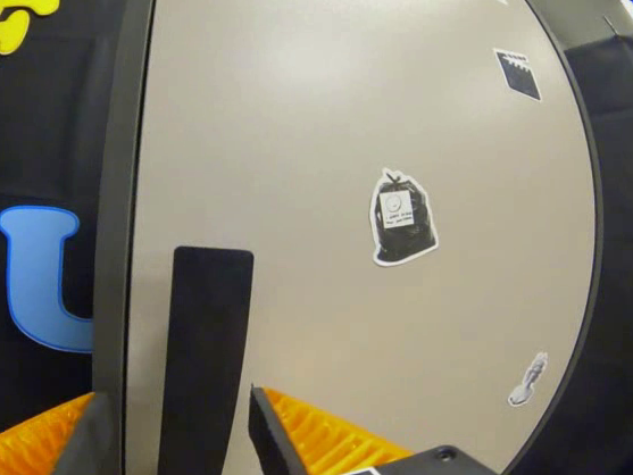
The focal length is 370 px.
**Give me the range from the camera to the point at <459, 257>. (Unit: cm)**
roughly 20.3 cm

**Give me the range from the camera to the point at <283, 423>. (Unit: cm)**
roughly 11.3 cm

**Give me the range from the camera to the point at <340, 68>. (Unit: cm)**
roughly 18.3 cm

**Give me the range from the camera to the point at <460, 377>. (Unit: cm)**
roughly 20.9 cm

